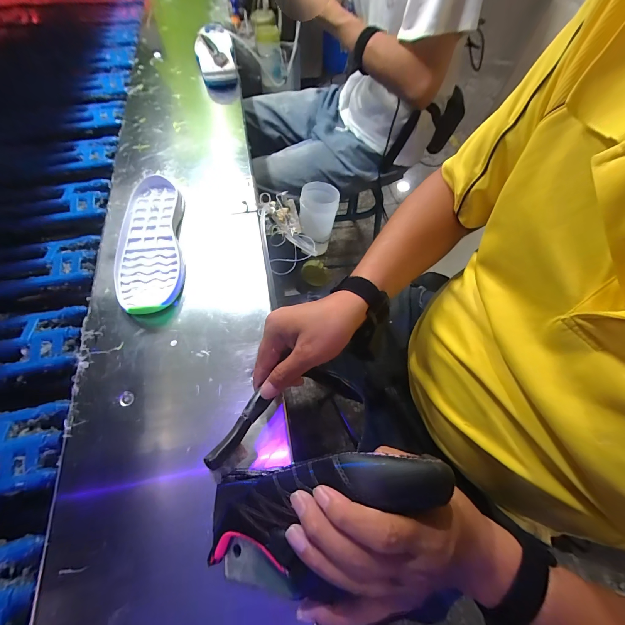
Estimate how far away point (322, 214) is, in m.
0.529
